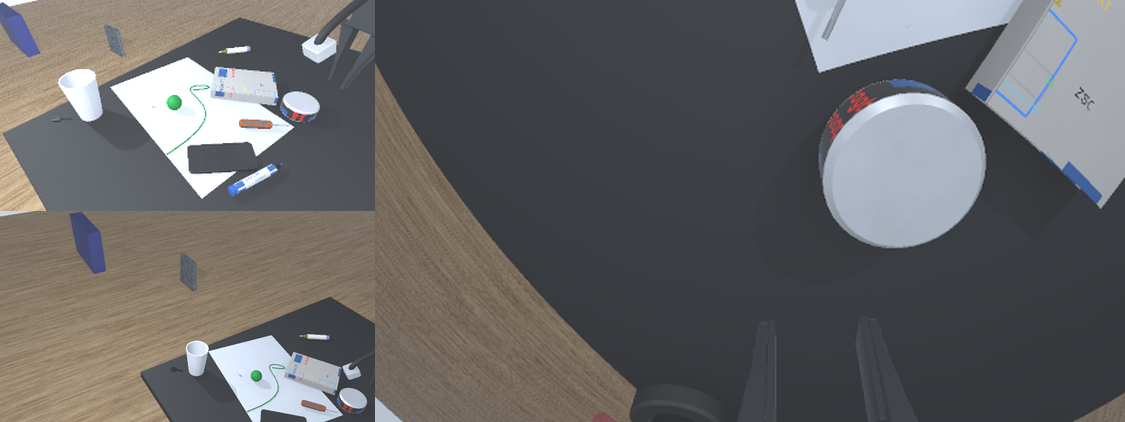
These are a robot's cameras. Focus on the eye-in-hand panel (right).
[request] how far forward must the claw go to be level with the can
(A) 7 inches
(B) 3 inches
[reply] (B) 3 inches
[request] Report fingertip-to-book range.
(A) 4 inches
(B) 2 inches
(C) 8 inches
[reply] (C) 8 inches
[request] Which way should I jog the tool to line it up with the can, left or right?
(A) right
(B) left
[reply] (A) right
